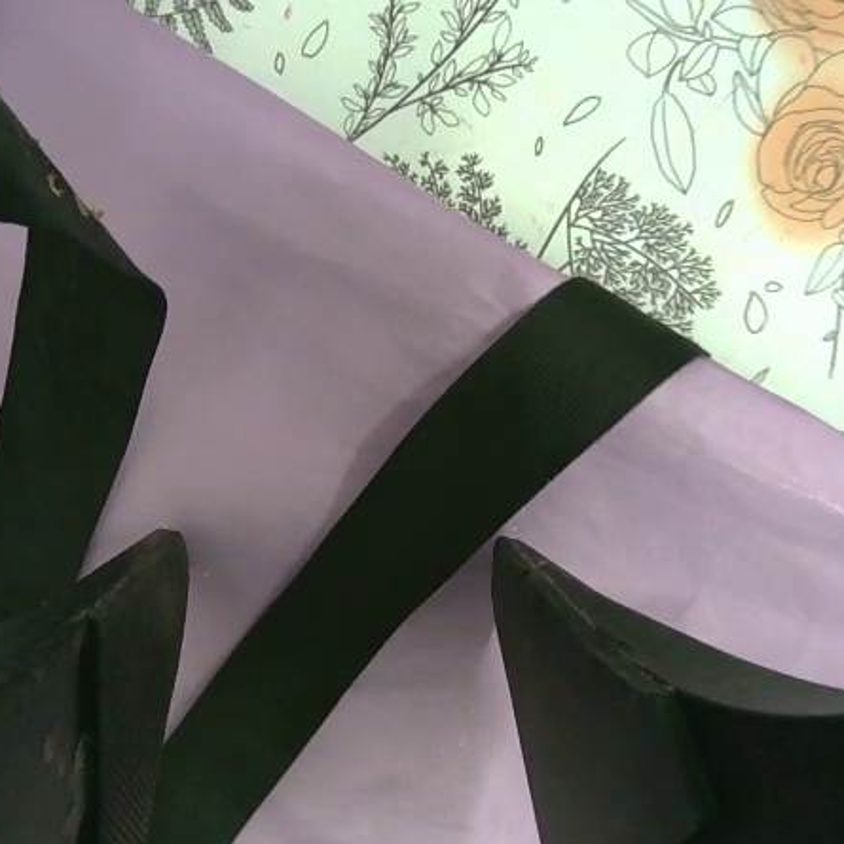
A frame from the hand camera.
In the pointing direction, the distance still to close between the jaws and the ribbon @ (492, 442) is 0.019 m.
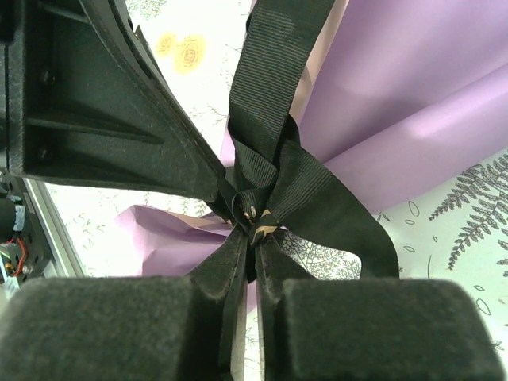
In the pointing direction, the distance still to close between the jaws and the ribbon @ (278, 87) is 0.019 m.
